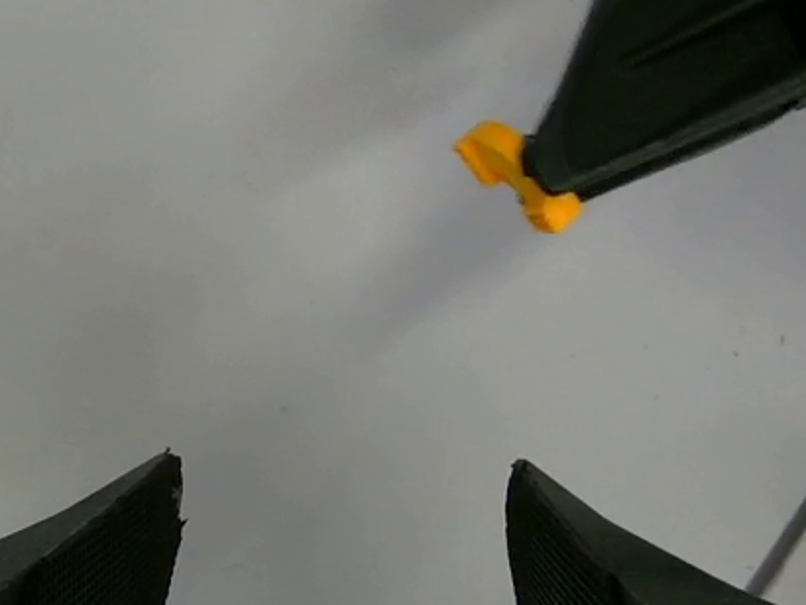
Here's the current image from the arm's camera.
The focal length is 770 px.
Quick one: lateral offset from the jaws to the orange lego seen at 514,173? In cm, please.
4.2 cm right
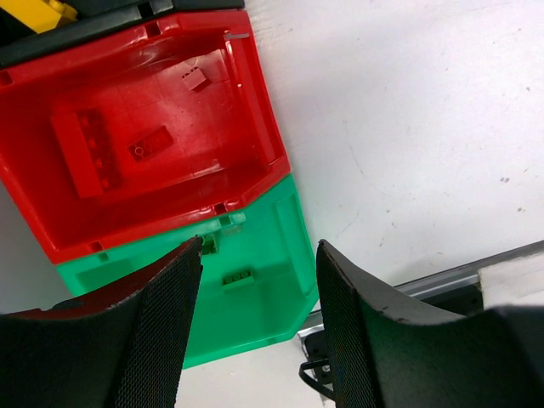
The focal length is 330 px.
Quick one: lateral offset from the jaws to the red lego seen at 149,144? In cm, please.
9.7 cm left
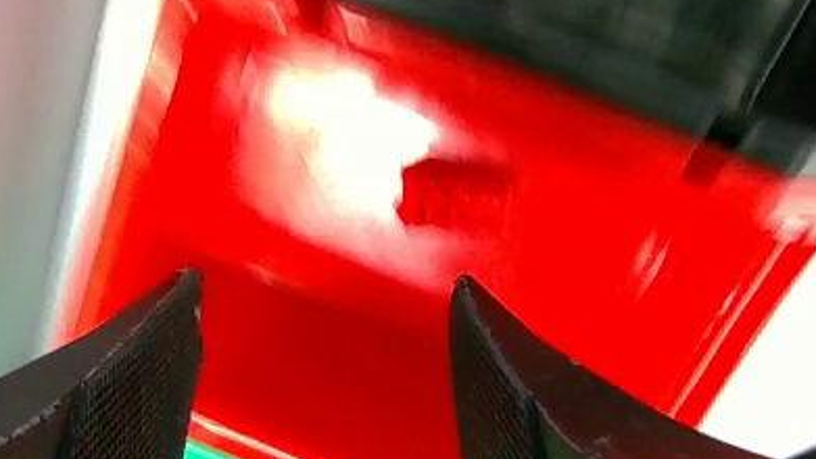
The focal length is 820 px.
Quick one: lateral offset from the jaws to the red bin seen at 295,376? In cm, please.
1.2 cm left
